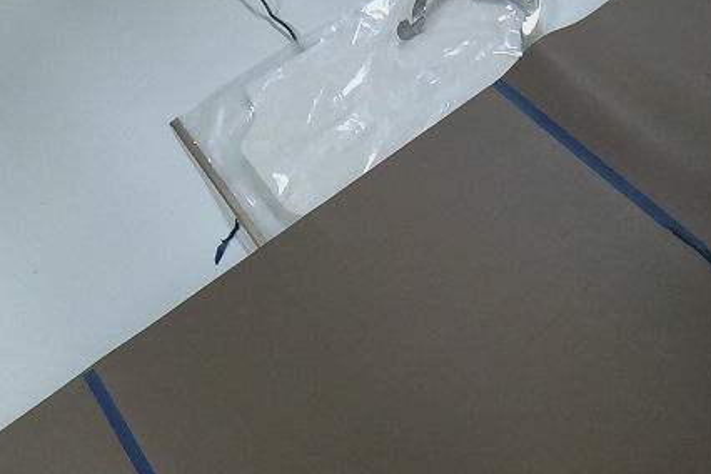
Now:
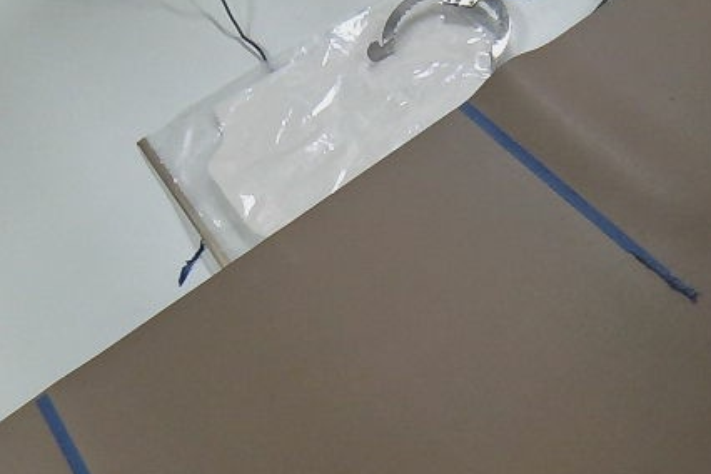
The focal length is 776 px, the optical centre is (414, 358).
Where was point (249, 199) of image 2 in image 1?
[282, 178]
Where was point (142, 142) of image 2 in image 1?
[175, 123]
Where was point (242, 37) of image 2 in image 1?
[272, 17]
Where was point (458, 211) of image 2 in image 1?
[495, 187]
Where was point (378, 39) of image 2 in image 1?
[407, 17]
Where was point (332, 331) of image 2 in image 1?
[373, 307]
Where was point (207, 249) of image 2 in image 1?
[243, 228]
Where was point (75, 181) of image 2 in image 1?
[110, 161]
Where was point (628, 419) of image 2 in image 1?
[668, 392]
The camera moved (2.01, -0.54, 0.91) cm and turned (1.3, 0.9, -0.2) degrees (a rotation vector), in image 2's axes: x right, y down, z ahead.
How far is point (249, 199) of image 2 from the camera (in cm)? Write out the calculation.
Match in image 1: (282, 178)
Lens distortion: small
Corrected for the turn = (282, 178) rotated by (-1.3, -0.9, 0.2) degrees = (271, 196)
Disparity in x = 271 − 249 = 22 px
Pixels from centre = 271 − 414 = -143 px
Depth = (focal length × move right − pixels from centre × move ahead) ÷ disparity = (776 × 2.01 − (-143) × 0.91) ÷ 22 = (1559.76 − (-130.13)) ÷ 22 = 1689.89 ÷ 22 = 76.8 cm
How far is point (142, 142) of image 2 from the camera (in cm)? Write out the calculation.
Match in image 1: (175, 123)
Lens distortion: small
Corrected for the turn = (175, 123) rotated by (-1.3, -0.9, 0.2) degrees = (164, 140)
Disparity in x = 164 − 142 = 22 px
Pixels from centre = 164 − 414 = -250 px
Depth = (focal length × move right − pixels from centre × move ahead) ÷ disparity = (776 × 2.01 − (-250) × 0.91) ÷ 22 = (1559.76 − (-227.5)) ÷ 22 = 1787.26 ÷ 22 = 81.2 cm
